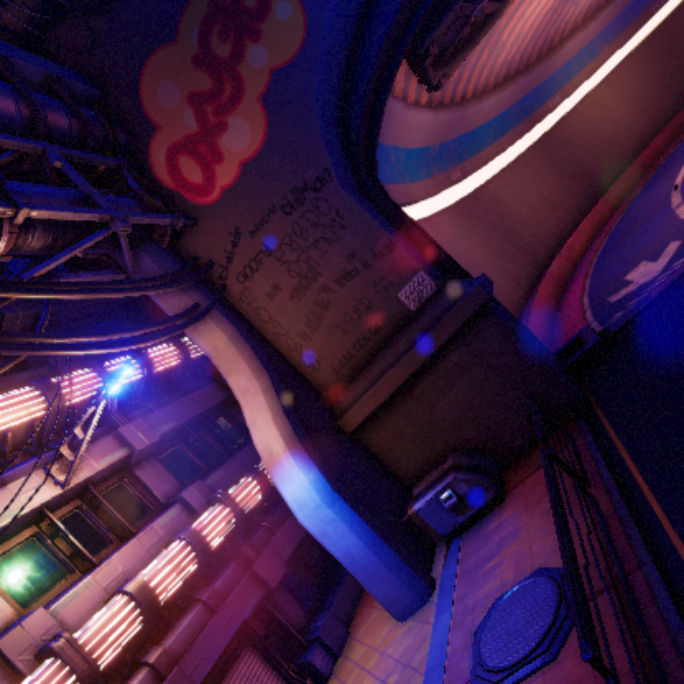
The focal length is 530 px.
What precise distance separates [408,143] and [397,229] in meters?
10.4

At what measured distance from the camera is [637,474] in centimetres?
883

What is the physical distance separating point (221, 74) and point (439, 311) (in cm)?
853

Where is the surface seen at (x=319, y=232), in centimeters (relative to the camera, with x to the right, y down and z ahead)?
(-56, -292, 1421)

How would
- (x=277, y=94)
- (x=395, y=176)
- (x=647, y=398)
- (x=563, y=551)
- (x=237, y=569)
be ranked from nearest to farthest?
(x=563, y=551)
(x=647, y=398)
(x=237, y=569)
(x=277, y=94)
(x=395, y=176)

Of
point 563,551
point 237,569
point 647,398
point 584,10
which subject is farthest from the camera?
point 584,10

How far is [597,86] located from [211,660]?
47.8m

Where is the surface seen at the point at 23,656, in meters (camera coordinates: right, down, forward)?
(-4.92, 4.90, 8.24)

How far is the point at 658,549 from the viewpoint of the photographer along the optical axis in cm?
698

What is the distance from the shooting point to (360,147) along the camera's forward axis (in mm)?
16219

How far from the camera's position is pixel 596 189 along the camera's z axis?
38.4 metres

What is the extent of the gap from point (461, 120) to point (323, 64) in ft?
61.0

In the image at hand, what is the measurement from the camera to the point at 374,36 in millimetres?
15357

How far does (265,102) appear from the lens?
45.9ft

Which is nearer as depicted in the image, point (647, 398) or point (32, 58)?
point (647, 398)

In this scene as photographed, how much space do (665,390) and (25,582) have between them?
12879mm

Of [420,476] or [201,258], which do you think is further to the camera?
[201,258]

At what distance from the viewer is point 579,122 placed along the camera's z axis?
1604 inches

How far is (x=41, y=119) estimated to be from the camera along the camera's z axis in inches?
472

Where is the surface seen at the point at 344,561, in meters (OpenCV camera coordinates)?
(0.08, 4.76, 11.29)

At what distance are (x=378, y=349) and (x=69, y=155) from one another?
29.2 ft

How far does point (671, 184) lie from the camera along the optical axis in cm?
2797

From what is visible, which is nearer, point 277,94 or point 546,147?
point 277,94
